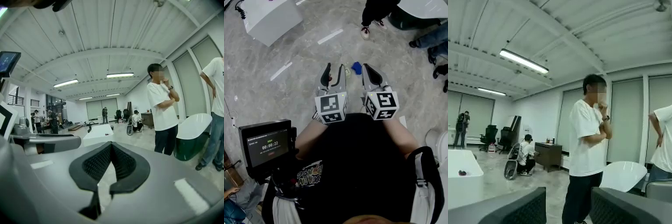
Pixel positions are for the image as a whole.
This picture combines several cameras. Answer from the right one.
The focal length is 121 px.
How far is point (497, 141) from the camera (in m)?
4.824
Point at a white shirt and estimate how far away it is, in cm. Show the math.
Location: (585, 146)
Edges: (587, 104), (587, 175)
Size in the image = 175 - 104 = 71 px
True size: about 57.5 cm
Distance from the camera = focal length * true size / size in the image = 121 * 57.5 / 71 = 98.0 cm
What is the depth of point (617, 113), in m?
2.784
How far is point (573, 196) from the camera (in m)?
0.951
